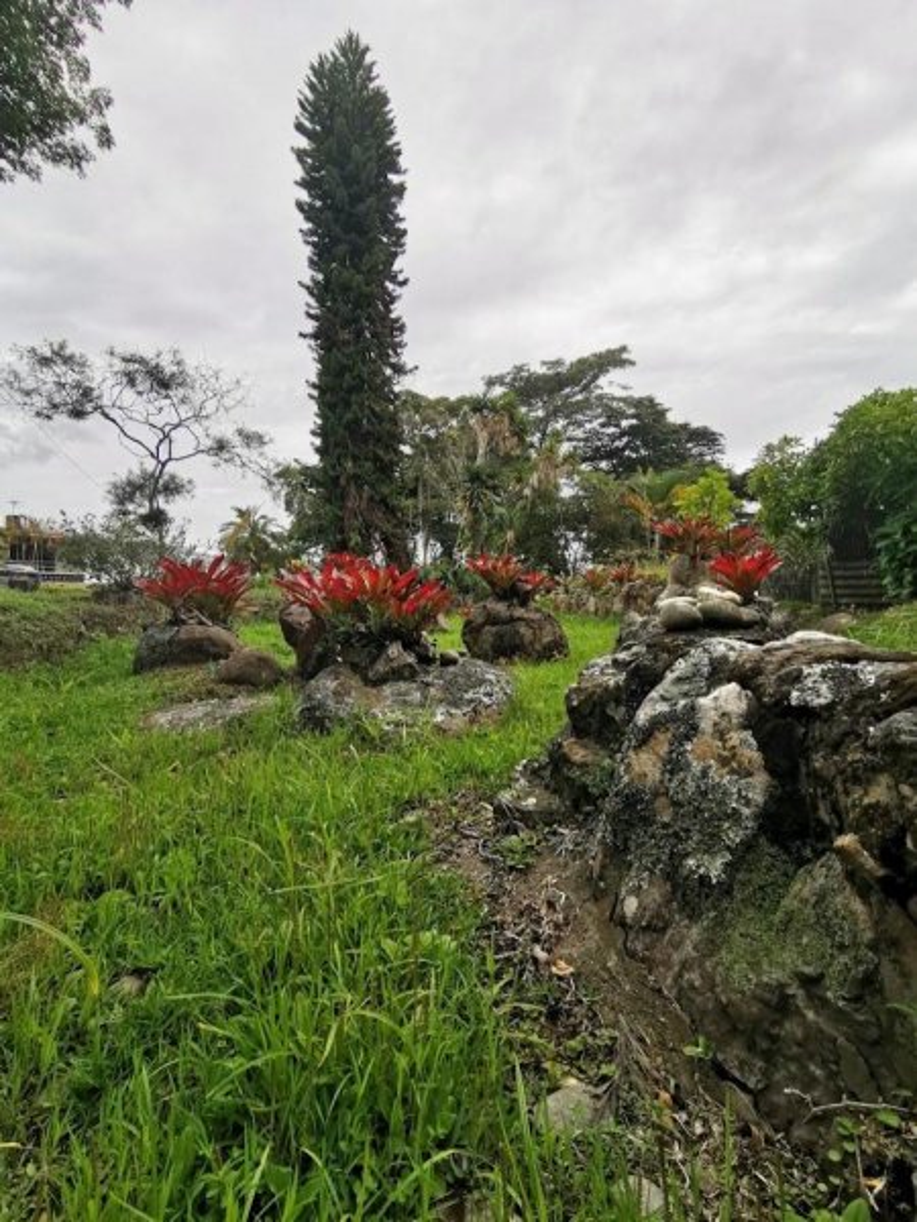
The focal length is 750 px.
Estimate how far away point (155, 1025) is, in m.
1.870
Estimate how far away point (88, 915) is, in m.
2.144
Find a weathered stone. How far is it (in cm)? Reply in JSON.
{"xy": [408, 697], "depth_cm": 375.7}
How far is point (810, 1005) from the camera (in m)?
1.750
